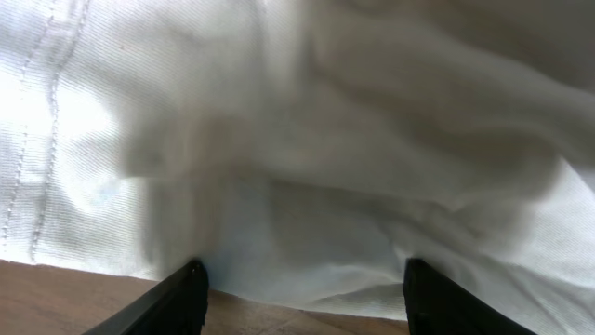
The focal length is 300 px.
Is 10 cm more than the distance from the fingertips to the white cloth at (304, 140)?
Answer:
yes
